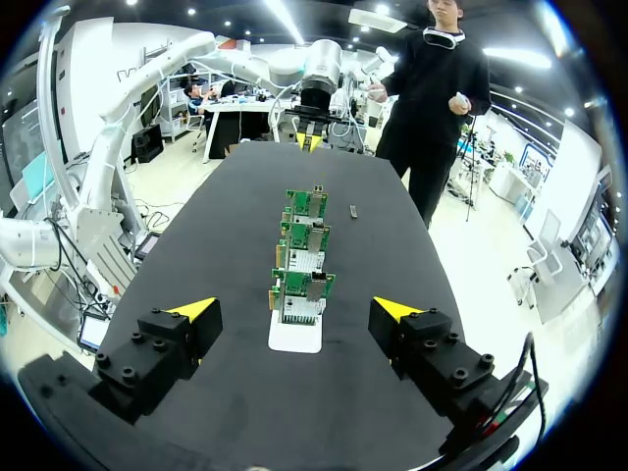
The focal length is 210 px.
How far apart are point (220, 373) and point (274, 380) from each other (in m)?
0.079

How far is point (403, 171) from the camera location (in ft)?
3.299

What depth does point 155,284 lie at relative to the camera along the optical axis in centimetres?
32.1

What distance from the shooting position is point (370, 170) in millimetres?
745

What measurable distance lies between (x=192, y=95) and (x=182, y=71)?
1.346 m

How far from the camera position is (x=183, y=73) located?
8.840 feet

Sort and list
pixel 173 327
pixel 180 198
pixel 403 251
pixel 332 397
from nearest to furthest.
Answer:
pixel 173 327 → pixel 332 397 → pixel 403 251 → pixel 180 198

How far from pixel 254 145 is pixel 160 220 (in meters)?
1.325

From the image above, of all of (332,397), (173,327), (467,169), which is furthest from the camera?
(467,169)

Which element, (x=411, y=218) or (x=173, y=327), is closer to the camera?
(x=173, y=327)

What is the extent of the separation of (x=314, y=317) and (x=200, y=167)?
8.523 ft

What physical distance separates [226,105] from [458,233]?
298.8cm

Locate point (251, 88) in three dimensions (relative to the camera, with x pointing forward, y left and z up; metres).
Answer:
(2.462, 0.743, 2.048)

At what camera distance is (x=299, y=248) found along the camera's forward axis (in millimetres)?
278

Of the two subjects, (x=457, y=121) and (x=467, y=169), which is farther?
(x=467, y=169)

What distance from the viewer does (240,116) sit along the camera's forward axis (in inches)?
83.88

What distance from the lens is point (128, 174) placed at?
2191 millimetres

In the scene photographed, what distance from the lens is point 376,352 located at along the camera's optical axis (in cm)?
27.0

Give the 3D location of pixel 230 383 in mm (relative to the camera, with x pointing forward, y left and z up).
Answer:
(221, 103, -219)

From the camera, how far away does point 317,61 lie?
394 mm

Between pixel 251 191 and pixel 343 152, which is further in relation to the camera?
pixel 343 152

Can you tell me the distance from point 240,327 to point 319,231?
0.196 metres

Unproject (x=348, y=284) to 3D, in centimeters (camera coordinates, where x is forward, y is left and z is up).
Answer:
(36.9, -8.5, -10.2)
